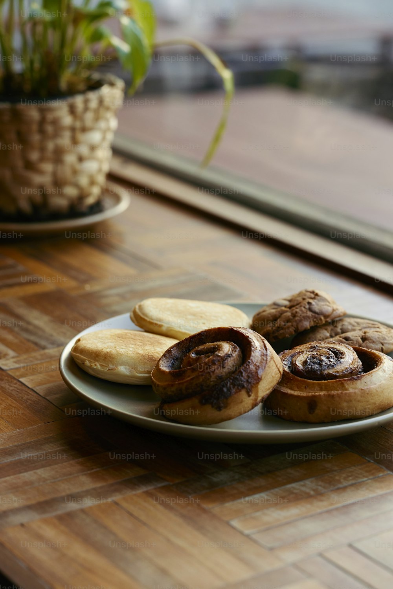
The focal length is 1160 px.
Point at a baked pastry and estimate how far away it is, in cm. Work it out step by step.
Location: (215, 375)
Edges: (157, 394), (277, 356)
Span in pixels = sqrt((277 - 157)^2 + (394 - 356)^2) = 126 px
Physical span ≈ 9.5 cm
Depth = focal length * physical span / span in pixels = 1160 * 9.5 / 126 = 87.5 cm
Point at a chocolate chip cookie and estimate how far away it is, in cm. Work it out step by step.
Location: (296, 314)
Edges: (252, 327), (338, 304)
Span in pixels = sqrt((338 - 252)^2 + (327 - 304)^2) = 89 px
Physical span ≈ 7.5 cm
Depth = focal length * physical span / span in pixels = 1160 * 7.5 / 89 = 97.8 cm
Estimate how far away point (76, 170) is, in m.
1.407
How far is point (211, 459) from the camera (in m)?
0.907
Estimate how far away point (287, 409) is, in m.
0.893
